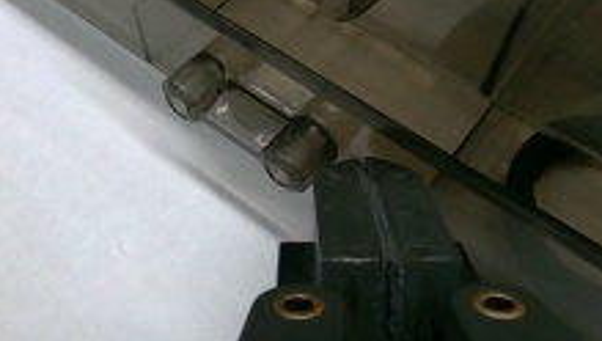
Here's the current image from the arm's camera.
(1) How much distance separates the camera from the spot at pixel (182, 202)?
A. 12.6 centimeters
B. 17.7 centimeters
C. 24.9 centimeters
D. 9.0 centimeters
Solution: A
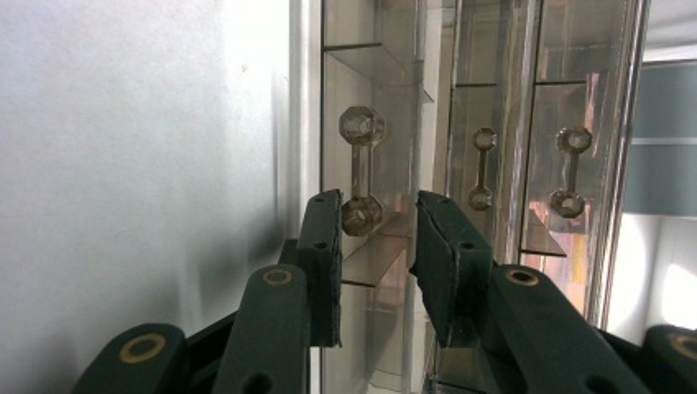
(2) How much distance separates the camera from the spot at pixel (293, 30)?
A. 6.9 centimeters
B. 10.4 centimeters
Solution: B
